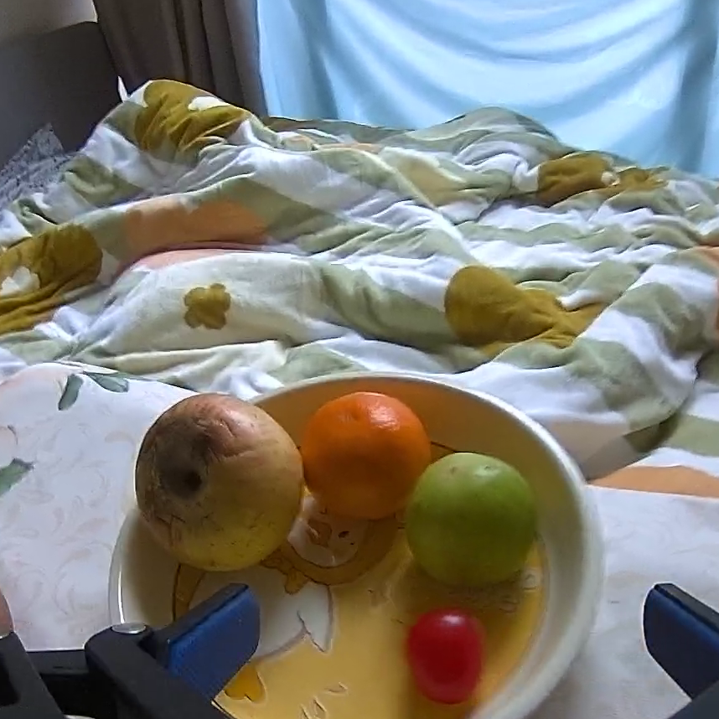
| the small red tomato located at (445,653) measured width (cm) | 2.6 |
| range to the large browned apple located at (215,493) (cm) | 21.8 |
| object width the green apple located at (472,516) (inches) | 2.0 |
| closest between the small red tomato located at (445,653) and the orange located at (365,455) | small red tomato |
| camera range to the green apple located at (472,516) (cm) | 22.9 |
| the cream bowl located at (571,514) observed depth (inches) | 9.5 |
